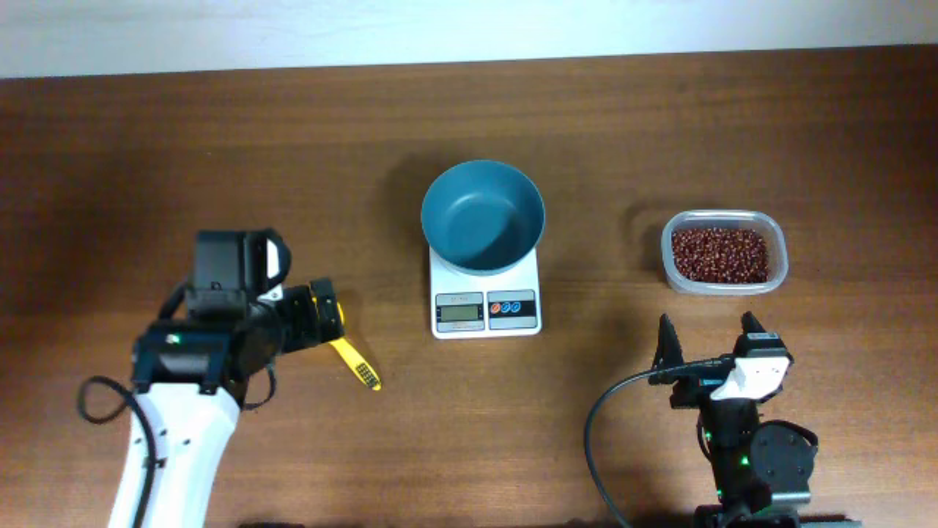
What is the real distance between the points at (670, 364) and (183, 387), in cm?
47.2
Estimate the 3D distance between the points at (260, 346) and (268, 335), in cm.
5.8
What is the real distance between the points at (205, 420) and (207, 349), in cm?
5.2
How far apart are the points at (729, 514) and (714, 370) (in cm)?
14.1
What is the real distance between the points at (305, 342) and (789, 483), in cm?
46.9
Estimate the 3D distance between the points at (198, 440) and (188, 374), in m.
0.049
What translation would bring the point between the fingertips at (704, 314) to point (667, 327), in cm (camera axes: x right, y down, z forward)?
-5.0, 1.3, -2.7
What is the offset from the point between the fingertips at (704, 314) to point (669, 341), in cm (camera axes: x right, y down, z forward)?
-5.3, 2.5, -4.3
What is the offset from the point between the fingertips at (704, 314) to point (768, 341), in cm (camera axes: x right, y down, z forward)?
5.6, 2.6, -4.0
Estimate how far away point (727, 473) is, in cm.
66.7
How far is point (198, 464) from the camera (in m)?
0.467
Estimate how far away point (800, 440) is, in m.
0.602
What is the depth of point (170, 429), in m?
0.463
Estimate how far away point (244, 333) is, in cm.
51.9
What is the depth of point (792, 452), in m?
0.597
